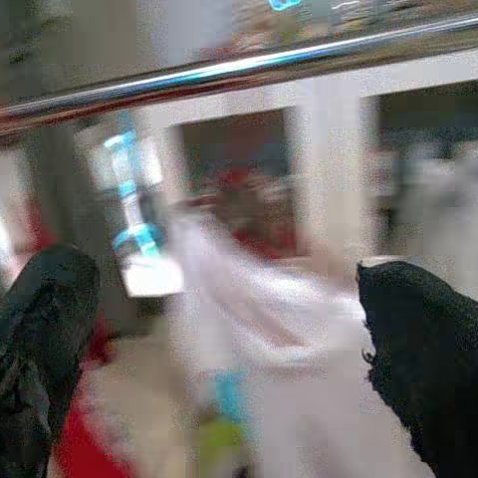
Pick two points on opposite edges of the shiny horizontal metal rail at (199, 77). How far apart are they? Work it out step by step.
Real size ≈ 1.6 cm
Endpoints: (197, 64), (203, 92)
Size in the image = sqrt((203 - 197)^2 + (92 - 64)^2) = 29 px
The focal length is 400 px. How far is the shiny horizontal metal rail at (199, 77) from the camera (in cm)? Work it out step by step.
Distance = focal length * real size / size in the image = 400 * 1.6 / 29 = 22.1 cm
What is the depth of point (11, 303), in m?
0.070
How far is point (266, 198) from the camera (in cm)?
89.7
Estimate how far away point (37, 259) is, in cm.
8.4
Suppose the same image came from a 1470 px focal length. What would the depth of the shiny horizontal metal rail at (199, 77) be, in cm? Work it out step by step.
Distance = focal length * real size / size in the image = 1470 * 1.6 / 29 = 81.1 cm
